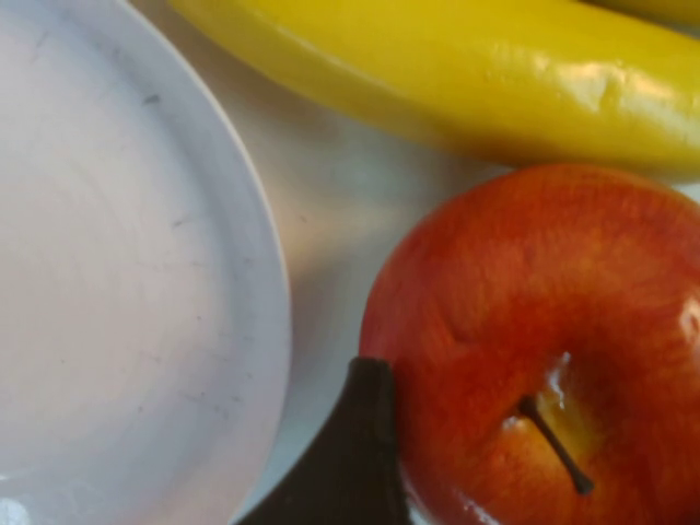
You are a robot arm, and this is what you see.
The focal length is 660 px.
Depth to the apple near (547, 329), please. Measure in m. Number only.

0.103

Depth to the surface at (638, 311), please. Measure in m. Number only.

0.099

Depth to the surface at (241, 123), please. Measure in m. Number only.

0.166

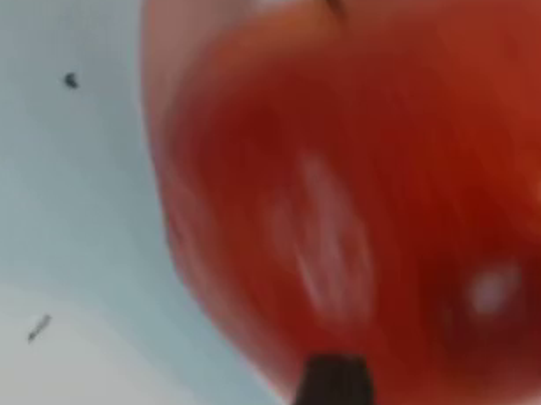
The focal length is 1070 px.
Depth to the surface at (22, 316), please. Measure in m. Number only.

0.222

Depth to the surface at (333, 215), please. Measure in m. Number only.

0.142

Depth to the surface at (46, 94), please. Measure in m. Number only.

0.219

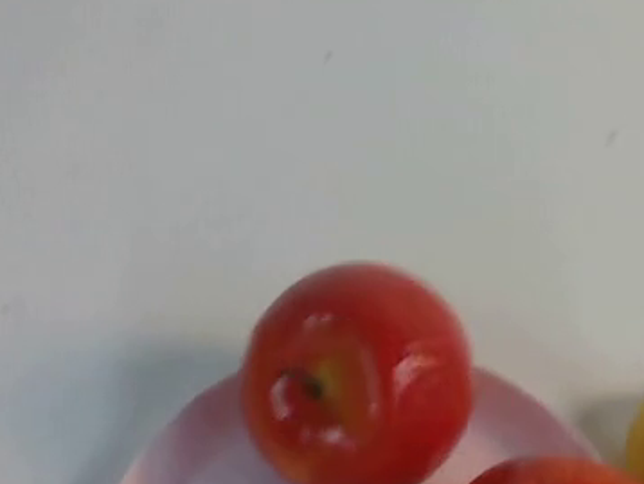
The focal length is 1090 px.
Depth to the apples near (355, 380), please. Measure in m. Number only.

0.323

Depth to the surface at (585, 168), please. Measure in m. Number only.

0.528

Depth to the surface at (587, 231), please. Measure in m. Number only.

0.499

